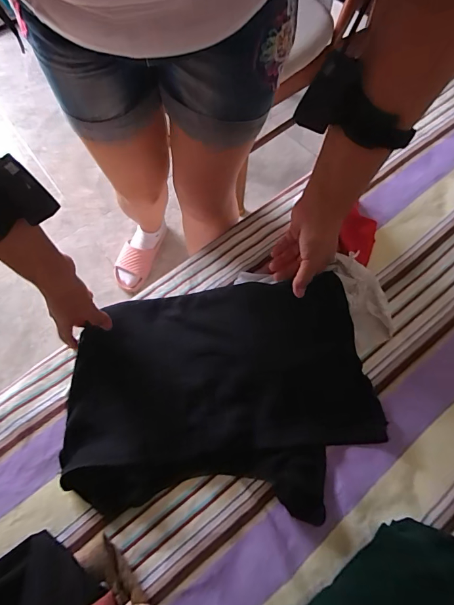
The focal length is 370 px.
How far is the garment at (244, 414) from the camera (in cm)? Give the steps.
Edge pixels: (65, 422), (387, 422)
Physical size: about 43.3 cm
Size in the image = 387 - 65 = 322 px
Distance from the camera = focal length * physical size / size in the image = 370 * 43.3 / 322 = 49.8 cm
